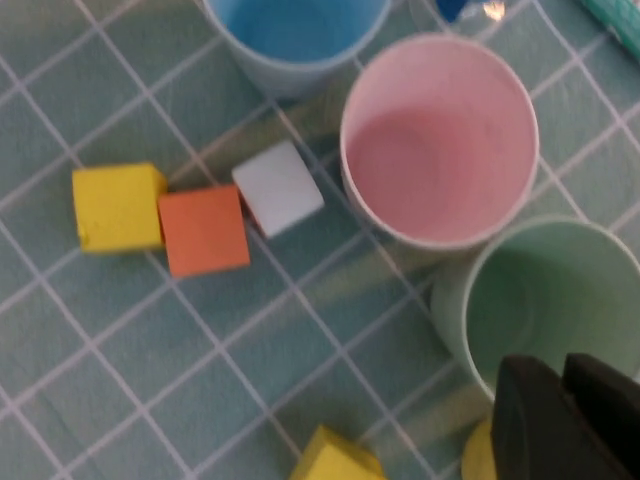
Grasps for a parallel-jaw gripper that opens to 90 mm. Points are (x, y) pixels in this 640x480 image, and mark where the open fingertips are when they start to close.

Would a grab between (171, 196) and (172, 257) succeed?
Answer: No

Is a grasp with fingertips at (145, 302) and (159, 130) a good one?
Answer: Yes

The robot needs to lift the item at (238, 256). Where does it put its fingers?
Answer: [[167, 154], [176, 300]]

